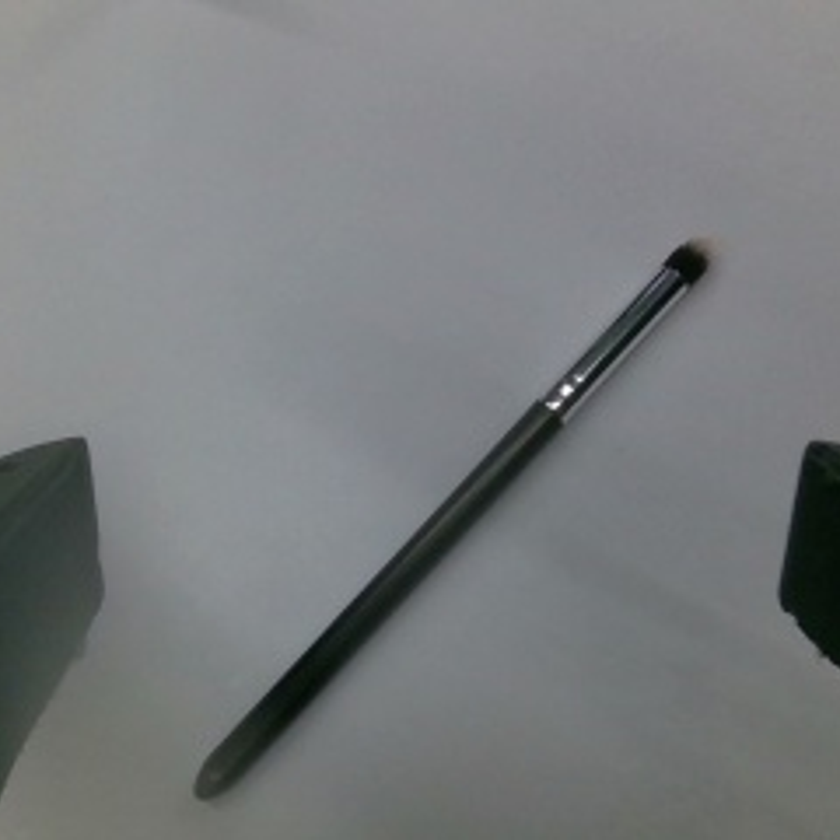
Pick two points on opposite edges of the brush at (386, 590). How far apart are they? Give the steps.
Real span ≈ 15.3 cm
Edge pixels: (198, 796), (700, 250)
Span in pixels = sqrt((700 - 198)^2 + (796 - 250)^2) = 742 px
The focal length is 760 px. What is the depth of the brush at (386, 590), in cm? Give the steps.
Depth = focal length * real span / span in pixels = 760 * 15.3 / 742 = 15.7 cm
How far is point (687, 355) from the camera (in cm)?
15.9
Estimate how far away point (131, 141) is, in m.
0.201
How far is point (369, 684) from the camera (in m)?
0.150
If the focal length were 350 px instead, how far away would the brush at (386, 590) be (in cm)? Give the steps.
Depth = focal length * real span / span in pixels = 350 * 15.3 / 742 = 7.2 cm
